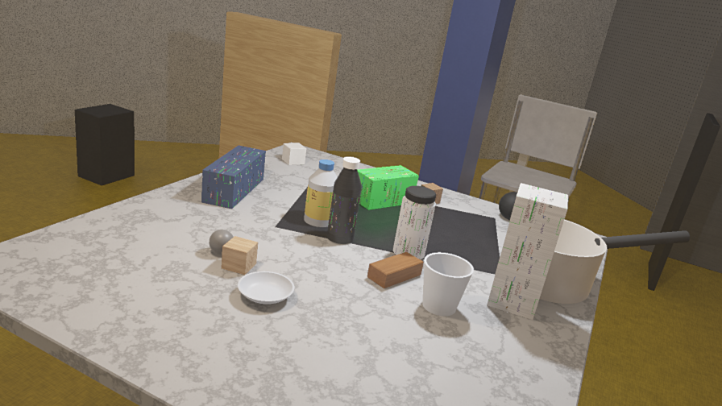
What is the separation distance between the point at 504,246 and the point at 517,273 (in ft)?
0.16

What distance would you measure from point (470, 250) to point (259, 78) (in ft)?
5.36

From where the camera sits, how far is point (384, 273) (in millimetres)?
931

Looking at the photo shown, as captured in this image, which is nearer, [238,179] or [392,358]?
[392,358]

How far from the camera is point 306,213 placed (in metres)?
1.12

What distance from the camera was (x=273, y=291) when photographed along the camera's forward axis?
87.6 centimetres

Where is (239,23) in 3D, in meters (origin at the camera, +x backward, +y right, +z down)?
(-2.427, -0.526, -0.777)

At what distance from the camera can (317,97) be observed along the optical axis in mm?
2360

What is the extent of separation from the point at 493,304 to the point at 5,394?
159.0 centimetres

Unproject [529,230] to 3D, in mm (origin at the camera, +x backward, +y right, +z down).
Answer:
(-870, 262, 43)

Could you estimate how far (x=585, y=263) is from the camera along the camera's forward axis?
0.95 meters

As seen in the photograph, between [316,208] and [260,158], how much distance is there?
0.23 metres

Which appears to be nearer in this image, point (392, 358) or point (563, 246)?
point (392, 358)

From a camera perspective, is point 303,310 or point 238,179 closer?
point 303,310

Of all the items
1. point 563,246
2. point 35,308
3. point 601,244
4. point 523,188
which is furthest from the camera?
point 563,246

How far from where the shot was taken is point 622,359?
7.815 feet

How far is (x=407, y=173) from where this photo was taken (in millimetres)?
1281

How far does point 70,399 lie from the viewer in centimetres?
174.2

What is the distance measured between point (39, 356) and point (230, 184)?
126.1 cm

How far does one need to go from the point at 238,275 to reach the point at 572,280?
0.56 m

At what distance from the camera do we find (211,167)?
113.5 centimetres

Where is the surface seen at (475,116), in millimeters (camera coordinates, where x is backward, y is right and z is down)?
(-2497, 512, -386)

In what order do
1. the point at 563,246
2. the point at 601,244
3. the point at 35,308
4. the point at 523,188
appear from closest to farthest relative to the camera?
the point at 35,308 → the point at 523,188 → the point at 601,244 → the point at 563,246
